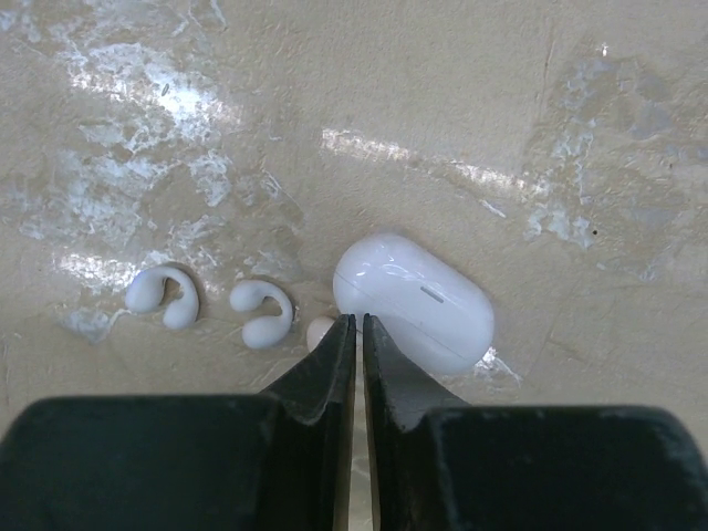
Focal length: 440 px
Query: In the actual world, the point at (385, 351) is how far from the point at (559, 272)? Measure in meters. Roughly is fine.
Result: About 0.11 m.
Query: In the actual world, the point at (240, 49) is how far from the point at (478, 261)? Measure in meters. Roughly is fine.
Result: About 0.13 m.
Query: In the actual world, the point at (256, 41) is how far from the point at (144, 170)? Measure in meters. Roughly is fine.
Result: About 0.07 m.
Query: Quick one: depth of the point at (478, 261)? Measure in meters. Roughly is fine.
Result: About 0.18 m.
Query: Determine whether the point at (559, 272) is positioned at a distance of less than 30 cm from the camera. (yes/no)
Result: Yes.
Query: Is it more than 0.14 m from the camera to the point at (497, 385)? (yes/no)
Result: Yes.
